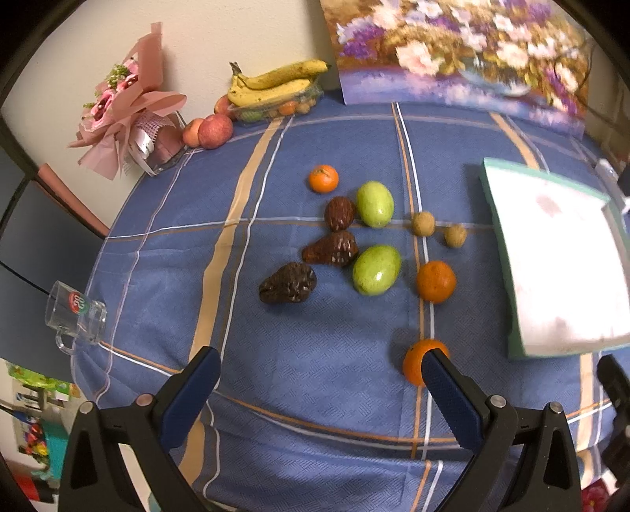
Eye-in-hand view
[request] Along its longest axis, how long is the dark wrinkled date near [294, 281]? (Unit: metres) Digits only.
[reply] 0.053
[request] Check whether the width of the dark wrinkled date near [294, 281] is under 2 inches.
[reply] Yes
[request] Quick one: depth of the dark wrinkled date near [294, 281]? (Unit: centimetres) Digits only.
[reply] 21.2
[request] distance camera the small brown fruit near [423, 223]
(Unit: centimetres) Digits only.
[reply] 21.6
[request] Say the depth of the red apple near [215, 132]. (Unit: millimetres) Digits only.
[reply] 379
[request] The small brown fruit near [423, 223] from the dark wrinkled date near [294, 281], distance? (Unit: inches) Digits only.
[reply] 5.3
